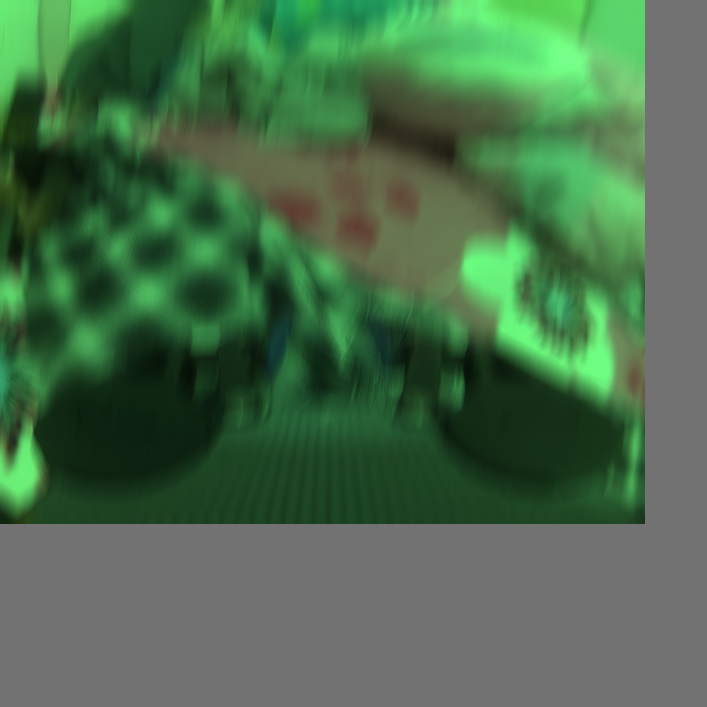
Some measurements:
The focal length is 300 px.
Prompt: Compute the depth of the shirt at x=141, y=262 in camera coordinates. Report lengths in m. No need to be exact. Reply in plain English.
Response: About 0.20 m from the camera.

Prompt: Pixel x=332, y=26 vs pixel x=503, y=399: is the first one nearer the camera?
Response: no

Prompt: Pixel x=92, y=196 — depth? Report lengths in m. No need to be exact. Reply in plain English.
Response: About 0.23 m from the camera.

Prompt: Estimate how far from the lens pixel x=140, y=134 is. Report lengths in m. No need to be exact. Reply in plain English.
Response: Approximately 0.37 m.

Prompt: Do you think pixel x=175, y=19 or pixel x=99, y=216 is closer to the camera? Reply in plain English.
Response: Pixel x=99, y=216 is in front.

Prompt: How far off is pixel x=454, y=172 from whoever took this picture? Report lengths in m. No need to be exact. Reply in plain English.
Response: It's about 0.44 m away.

